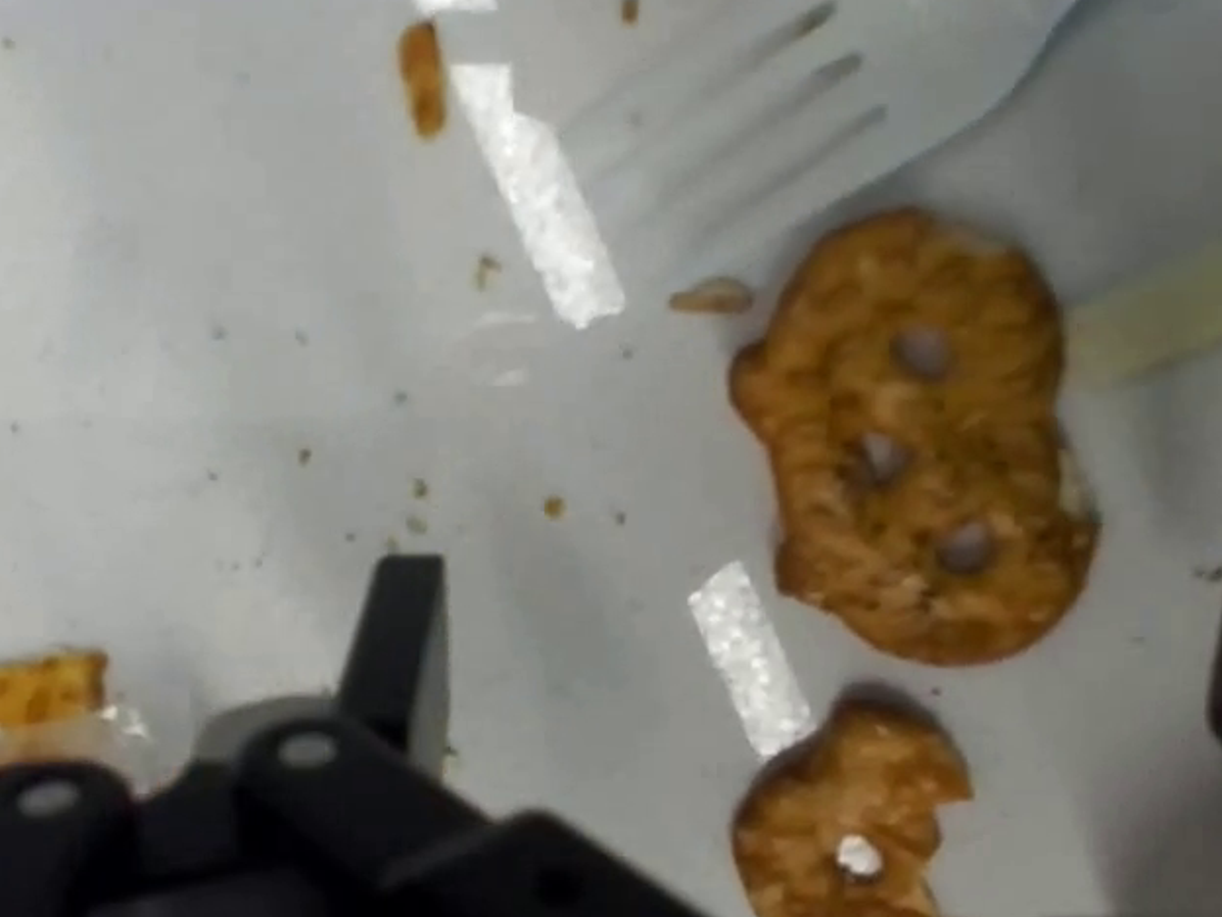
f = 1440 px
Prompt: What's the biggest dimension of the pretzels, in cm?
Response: 6.0

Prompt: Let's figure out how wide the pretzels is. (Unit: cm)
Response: 3.6

